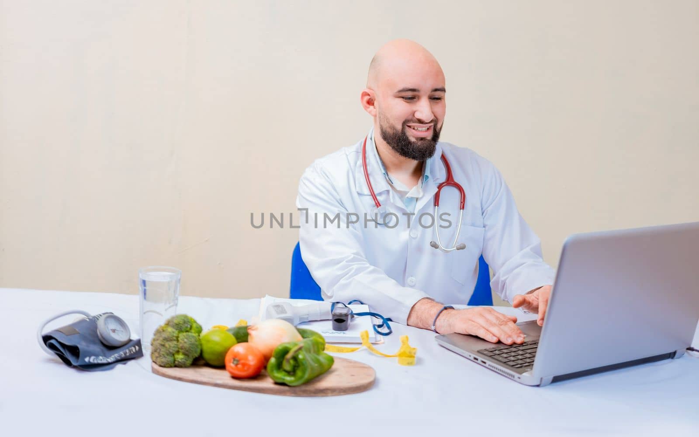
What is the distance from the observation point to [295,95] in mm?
2713

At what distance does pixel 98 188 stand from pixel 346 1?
1407mm

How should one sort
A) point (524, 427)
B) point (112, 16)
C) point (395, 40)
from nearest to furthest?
point (524, 427), point (395, 40), point (112, 16)

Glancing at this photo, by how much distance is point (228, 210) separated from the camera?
2.79 meters

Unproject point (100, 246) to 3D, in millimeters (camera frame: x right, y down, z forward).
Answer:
(-1157, 130, 2812)

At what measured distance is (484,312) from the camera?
141cm

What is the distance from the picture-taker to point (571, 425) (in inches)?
37.8

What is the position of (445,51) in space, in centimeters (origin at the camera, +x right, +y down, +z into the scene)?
(43, -74, 268)

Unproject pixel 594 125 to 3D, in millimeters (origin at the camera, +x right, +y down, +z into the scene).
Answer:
(1097, -418, 2703)

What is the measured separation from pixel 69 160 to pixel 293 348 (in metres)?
2.13

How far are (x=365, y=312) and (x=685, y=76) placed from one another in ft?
6.75

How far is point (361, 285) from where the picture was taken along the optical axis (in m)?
1.69

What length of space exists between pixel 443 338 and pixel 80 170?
2.06 m

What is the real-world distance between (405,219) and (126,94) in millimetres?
1445

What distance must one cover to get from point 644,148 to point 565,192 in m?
0.39

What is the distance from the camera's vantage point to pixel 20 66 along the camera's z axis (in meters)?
2.68

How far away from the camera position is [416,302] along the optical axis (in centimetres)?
157

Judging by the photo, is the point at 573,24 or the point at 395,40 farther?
the point at 573,24

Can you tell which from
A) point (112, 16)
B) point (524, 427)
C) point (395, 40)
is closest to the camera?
point (524, 427)

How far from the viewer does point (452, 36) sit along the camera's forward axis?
2.67 m

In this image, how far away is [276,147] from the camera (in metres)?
2.74

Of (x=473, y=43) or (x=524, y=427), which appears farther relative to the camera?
(x=473, y=43)
